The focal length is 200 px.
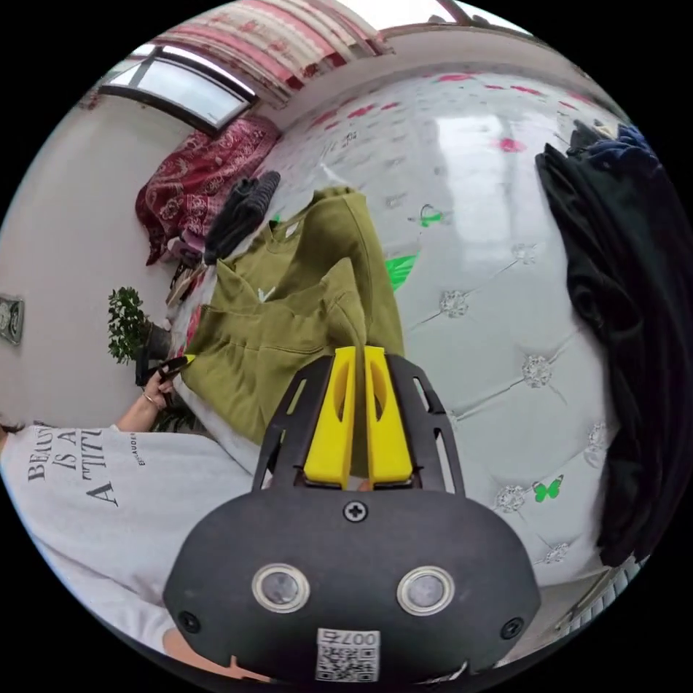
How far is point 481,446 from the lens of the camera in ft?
0.63

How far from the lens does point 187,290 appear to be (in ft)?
3.77

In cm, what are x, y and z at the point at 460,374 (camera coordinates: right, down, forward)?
(14.2, 3.4, 22.9)

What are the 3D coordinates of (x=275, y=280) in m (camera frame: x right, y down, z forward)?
(-0.174, -0.160, 0.467)

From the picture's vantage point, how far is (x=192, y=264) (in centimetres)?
115.4

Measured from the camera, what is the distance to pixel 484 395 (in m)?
0.21

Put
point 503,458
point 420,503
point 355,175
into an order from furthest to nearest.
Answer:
point 355,175 → point 503,458 → point 420,503

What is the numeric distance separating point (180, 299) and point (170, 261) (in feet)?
1.63

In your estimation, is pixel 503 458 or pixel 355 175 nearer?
pixel 503 458

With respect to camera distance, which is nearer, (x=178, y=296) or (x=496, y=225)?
(x=496, y=225)

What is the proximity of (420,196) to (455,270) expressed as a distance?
7.75 inches

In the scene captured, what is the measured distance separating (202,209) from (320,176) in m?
1.13

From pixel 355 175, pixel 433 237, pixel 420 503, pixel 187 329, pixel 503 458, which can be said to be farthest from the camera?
pixel 187 329

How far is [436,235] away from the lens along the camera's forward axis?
291 mm

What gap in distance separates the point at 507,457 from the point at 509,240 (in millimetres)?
297

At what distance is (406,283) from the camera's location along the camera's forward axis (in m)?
0.30

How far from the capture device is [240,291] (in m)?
0.54

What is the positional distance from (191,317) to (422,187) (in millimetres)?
1218

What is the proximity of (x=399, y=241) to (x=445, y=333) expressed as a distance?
0.18 m

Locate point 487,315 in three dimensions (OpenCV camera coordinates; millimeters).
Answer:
(182, -41, 227)

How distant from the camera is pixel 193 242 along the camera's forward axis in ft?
3.62

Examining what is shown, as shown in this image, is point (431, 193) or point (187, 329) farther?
point (187, 329)

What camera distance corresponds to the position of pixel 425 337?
0.27 metres
